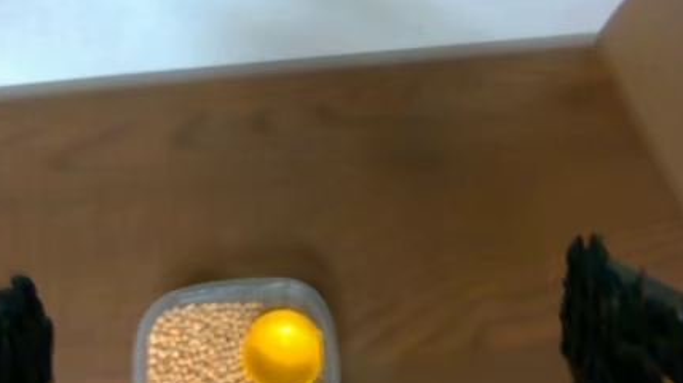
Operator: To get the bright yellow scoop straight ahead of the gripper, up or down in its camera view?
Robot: down
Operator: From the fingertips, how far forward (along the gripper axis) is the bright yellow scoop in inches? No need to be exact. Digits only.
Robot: 10
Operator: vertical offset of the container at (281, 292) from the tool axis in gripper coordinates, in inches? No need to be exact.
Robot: down 10
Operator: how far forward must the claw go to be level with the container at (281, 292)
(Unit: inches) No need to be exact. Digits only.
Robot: 11
